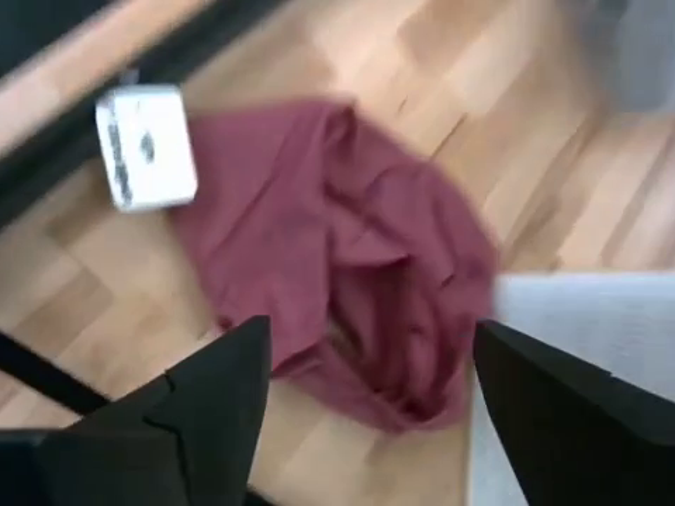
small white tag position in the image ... (146,145)
